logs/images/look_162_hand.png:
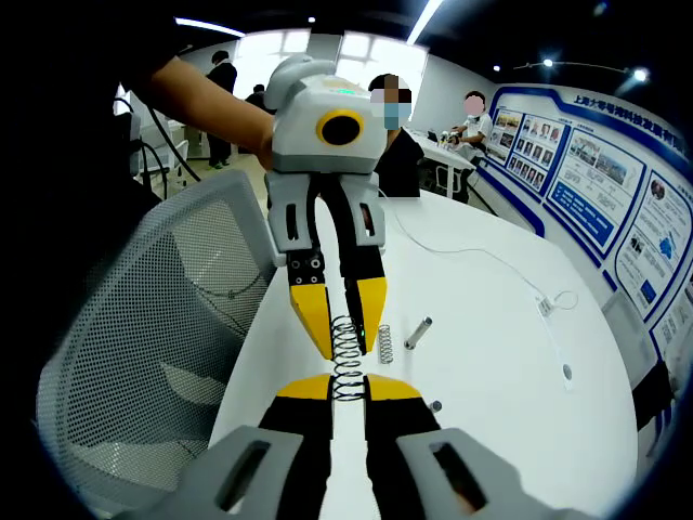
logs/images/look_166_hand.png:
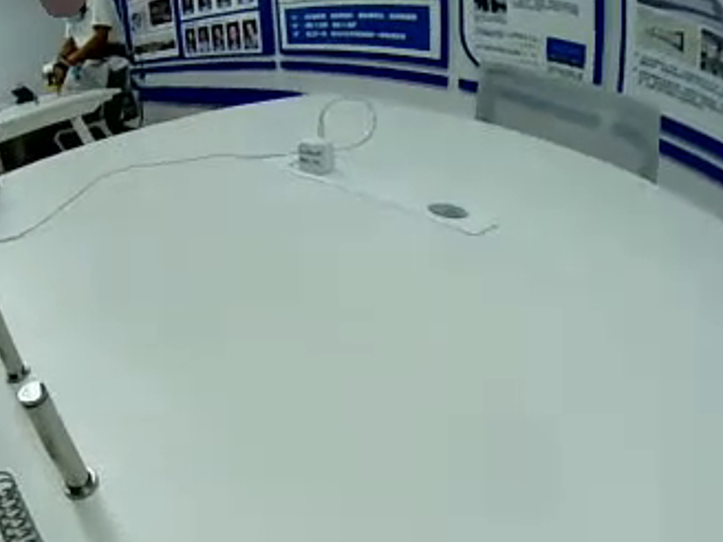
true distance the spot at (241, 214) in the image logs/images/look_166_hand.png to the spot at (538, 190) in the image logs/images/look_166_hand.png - 37.4 centimeters
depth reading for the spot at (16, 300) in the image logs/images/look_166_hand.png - 28.2 centimeters
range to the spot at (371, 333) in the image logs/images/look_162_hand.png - 13.5 centimeters
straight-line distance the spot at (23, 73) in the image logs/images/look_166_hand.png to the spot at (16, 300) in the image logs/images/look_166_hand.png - 457.7 centimeters
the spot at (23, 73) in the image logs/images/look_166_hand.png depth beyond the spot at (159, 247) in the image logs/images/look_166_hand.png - 294.2 centimeters
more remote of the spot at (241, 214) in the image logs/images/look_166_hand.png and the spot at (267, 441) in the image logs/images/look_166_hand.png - the spot at (241, 214) in the image logs/images/look_166_hand.png
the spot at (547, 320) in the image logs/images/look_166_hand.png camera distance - 30.1 centimeters
